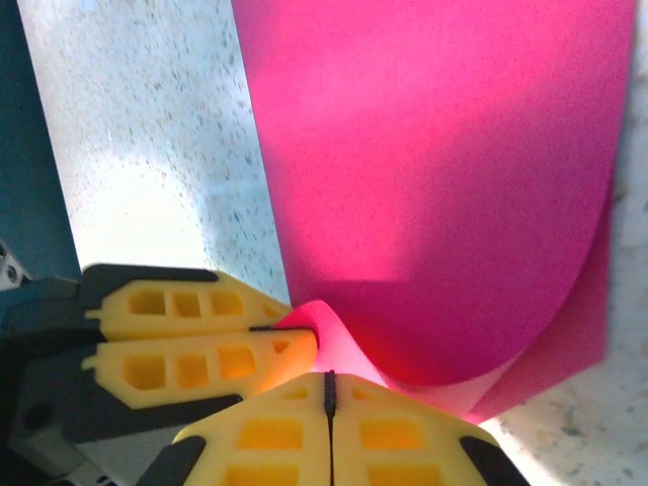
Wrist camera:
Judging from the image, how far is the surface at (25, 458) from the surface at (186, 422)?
3.4 cm
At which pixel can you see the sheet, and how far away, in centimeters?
(435, 182), 8.6 cm
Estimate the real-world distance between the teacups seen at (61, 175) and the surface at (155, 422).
Can't see any teacups
